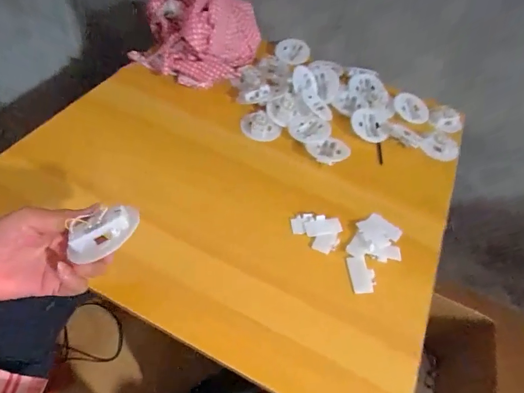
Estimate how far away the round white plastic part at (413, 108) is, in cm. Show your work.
Opposite edges: (394, 97), (428, 119)
Actual span ≈ 7.3 cm
Span in pixels = sqrt((428 - 394)^2 + (119 - 97)^2) = 40 px
Focal length ≈ 350 px
Depth = focal length * actual span / span in pixels = 350 * 7.3 / 40 = 63.9 cm
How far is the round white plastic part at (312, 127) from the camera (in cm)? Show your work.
Opposite edges: (287, 129), (331, 128)
Actual span ≈ 7.2 cm
Span in pixels = sqrt((331 - 287)^2 + (129 - 128)^2) = 44 px
Depth = focal length * actual span / span in pixels = 350 * 7.2 / 44 = 57.3 cm
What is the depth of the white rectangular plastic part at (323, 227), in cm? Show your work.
Opposite edges: (305, 229), (341, 224)
Actual span ≈ 4.9 cm
Span in pixels = sqrt((341 - 305)^2 + (229 - 224)^2) = 36 px
Depth = focal length * actual span / span in pixels = 350 * 4.9 / 36 = 47.6 cm
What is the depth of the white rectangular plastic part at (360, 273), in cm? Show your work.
Opposite edges: (357, 256), (366, 293)
Actual span ≈ 4.7 cm
Span in pixels = sqrt((366 - 357)^2 + (293 - 256)^2) = 38 px
Depth = focal length * actual span / span in pixels = 350 * 4.7 / 38 = 43.3 cm
